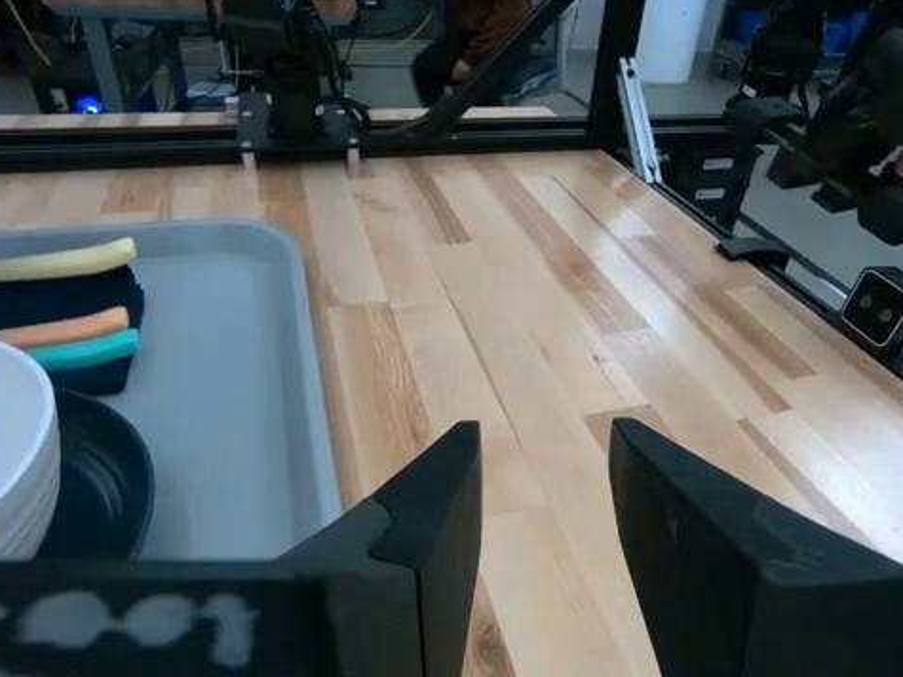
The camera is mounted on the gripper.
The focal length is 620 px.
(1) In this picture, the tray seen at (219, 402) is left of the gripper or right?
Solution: left
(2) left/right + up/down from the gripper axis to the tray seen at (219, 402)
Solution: 16.9 cm left, 9.7 cm down
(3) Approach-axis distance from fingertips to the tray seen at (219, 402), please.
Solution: 22.0 cm
